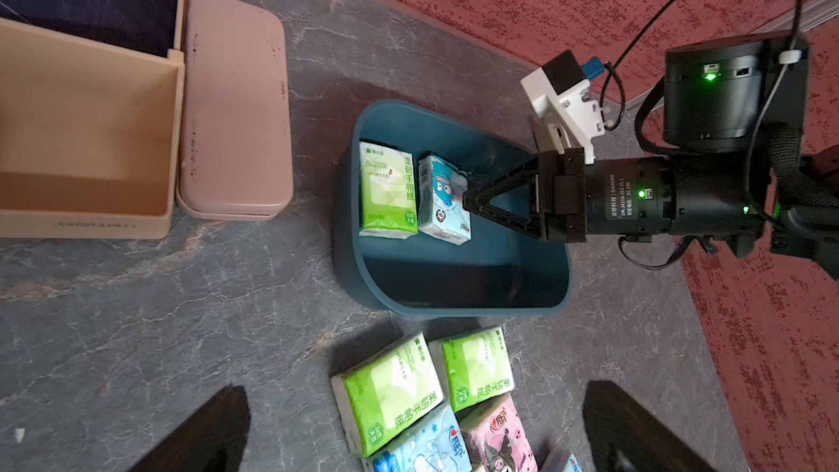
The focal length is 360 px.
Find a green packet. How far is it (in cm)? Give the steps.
Pixel: (387, 392)
Opposite edges: (342, 421), (435, 370)
Span in pixels = sqrt((435 - 342)^2 + (421 - 370)^2) = 106 px
Real span: about 7.6 cm
Distance = focal length * real span / span in pixels = 360 * 7.6 / 106 = 25.8 cm
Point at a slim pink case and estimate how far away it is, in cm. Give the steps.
Pixel: (237, 129)
Opposite edges: (233, 219), (245, 3)
Span in pixels = sqrt((245 - 233)^2 + (219 - 3)^2) = 216 px
Real span: about 16.4 cm
Distance = focal length * real span / span in pixels = 360 * 16.4 / 216 = 27.3 cm
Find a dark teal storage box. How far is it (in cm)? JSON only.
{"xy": [419, 275], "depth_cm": 33.0}
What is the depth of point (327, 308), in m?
0.276
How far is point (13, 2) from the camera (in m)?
0.159
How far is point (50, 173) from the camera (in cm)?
20.2
